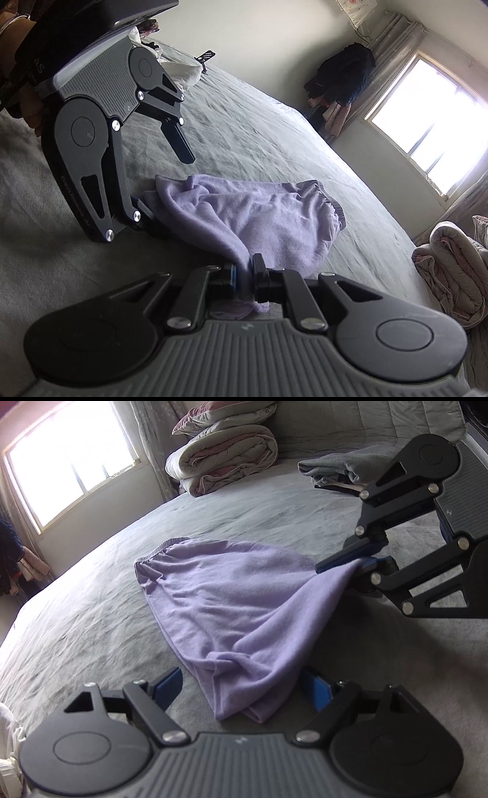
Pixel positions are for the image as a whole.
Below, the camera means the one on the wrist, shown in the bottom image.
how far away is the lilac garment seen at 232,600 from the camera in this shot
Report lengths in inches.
8.6 in
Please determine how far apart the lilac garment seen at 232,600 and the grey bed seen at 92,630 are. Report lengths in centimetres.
26.9 cm
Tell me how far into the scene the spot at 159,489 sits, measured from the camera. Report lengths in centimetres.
203.9 cm
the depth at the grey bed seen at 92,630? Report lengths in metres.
0.326 m
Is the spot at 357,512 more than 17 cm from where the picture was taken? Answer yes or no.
yes
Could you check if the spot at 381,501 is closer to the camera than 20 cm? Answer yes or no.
yes
